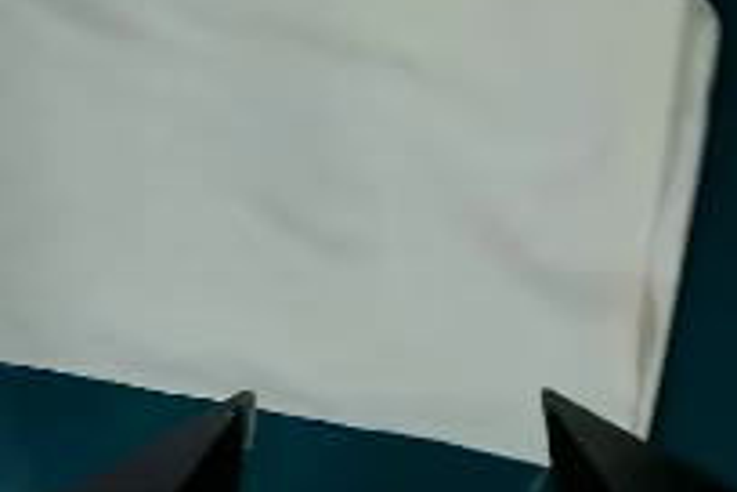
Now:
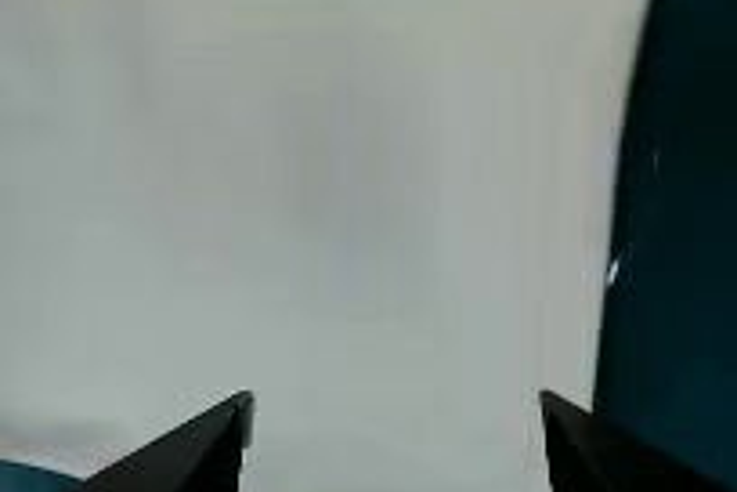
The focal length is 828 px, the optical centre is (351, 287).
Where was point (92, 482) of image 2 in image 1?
on the gripper
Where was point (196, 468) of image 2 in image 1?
on the gripper
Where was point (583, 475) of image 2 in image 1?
on the gripper
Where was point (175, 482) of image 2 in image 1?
on the gripper
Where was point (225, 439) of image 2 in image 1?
on the gripper
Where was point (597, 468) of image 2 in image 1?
on the gripper
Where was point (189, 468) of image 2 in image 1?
on the gripper
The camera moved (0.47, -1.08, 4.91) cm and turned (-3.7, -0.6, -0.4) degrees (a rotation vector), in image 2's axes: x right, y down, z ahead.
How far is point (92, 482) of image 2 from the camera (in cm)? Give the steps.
Same point in image 1: it moves with the camera, so can't triangulate
Depth by eye: about 12.4 cm
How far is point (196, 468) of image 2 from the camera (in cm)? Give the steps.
Same point in image 1: it moves with the camera, so can't triangulate
Depth by eye: about 13.5 cm
